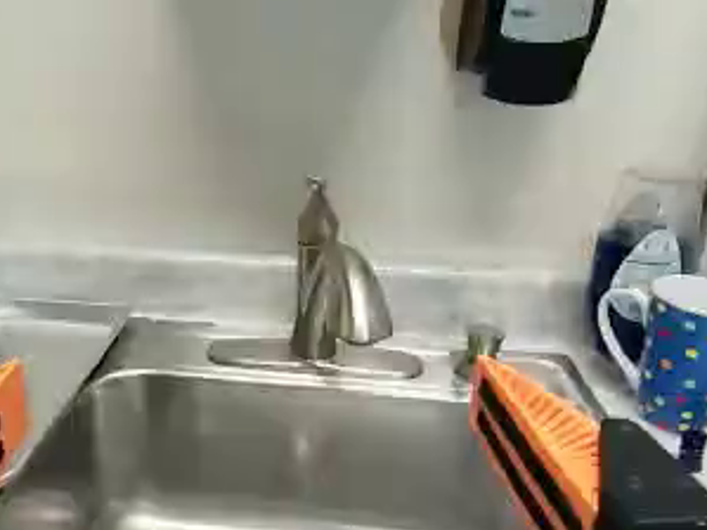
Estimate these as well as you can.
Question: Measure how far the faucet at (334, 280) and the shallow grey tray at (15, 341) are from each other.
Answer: 47.0 centimeters

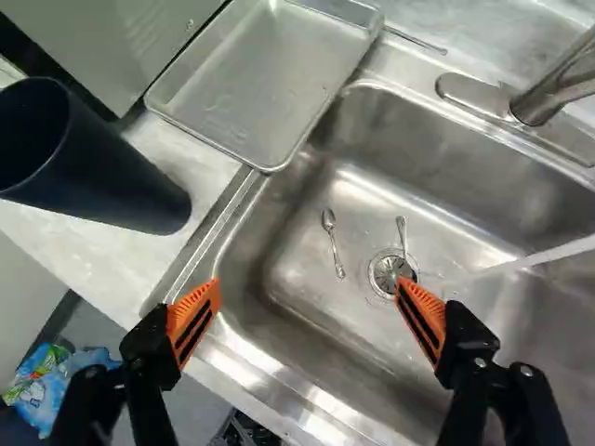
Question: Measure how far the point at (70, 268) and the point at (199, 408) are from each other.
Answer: 99.9 centimeters

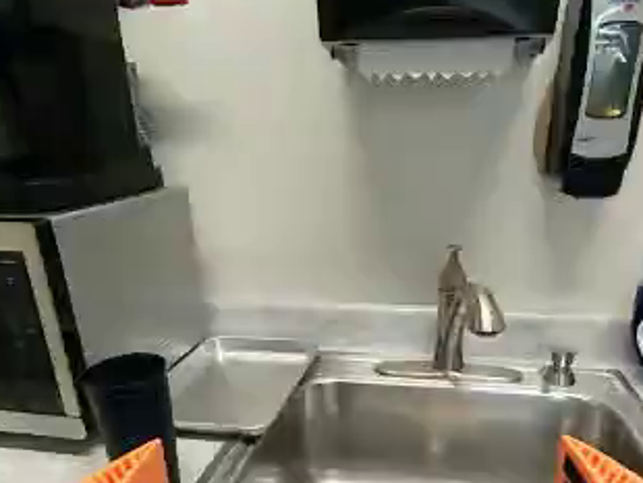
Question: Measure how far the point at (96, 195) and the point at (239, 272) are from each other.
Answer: 34.4 centimeters

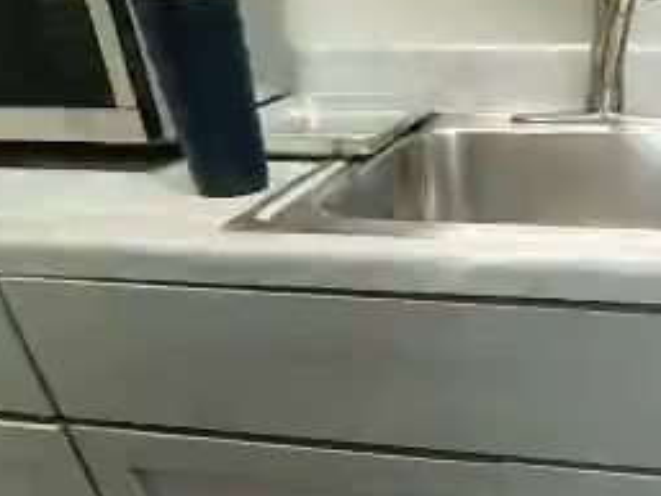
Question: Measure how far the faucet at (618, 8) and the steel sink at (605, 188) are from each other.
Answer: 21.6 centimeters

